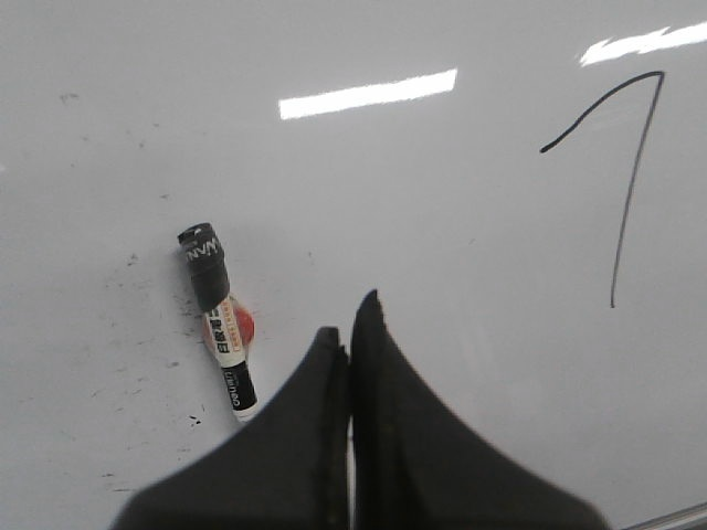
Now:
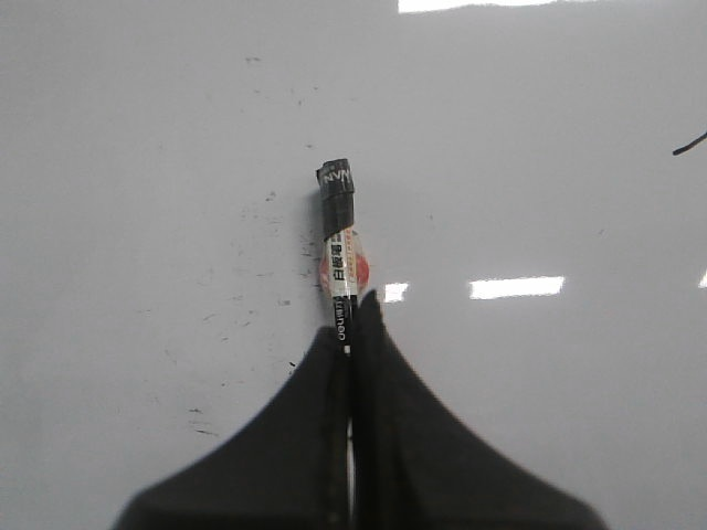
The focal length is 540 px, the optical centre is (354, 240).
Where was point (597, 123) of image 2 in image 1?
[467, 127]
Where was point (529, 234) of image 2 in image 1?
[407, 253]
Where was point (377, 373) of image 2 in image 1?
on the gripper
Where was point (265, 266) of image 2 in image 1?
[144, 333]
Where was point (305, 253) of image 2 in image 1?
[184, 312]
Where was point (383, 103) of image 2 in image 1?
[239, 136]
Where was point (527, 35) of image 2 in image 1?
[390, 33]
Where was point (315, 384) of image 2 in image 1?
on the gripper
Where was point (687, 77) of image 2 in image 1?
[558, 63]
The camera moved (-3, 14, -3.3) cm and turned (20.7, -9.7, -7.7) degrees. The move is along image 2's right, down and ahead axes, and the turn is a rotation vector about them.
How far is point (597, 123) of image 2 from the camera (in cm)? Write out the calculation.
In image 1: (467, 127)
Lens distortion: small
Without the rotation = (467, 127) rotated by (-20.7, 9.7, 7.7) degrees = (568, 347)
Parallax in y = 347 - 123 = 224 px
Pixels from centre = 347 - 240 = 107 px
Depth = (focal length * move down - pixels from centre * move ahead) / parallax = (540 * 14 - 107 * (-3.3)) / 224 = (7560 - (-353.1)) / 224 = 7913.1 / 224 = 35.3 cm
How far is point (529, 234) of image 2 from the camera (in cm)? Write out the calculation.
In image 1: (407, 253)
Lens distortion: small
Without the rotation = (407, 253) rotated by (-20.7, 9.7, 7.7) degrees = (494, 478)
Parallax in y = 478 - 234 = 244 px
Pixels from centre = 478 - 240 = 238 px
Depth = (focal length * move down - pixels from centre * move ahead) / parallax = (540 * 14 - 238 * (-3.3)) / 244 = (7560 - (-785.4)) / 244 = 8345.4 / 244 = 34.2 cm
